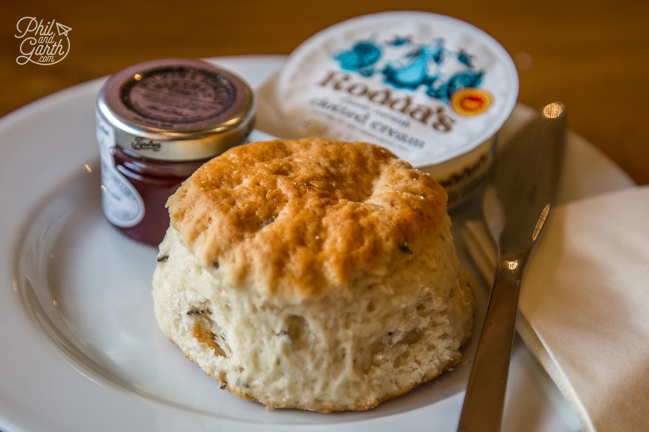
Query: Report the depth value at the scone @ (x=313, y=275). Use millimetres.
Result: 176 mm
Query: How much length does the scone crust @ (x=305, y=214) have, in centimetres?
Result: 6.0 cm
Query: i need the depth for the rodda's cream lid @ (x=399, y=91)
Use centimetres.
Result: 26.2 cm
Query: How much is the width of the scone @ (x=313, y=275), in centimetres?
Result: 7.0 cm
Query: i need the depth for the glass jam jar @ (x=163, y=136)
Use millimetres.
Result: 222 mm
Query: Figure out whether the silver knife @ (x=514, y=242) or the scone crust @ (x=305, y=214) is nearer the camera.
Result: the scone crust
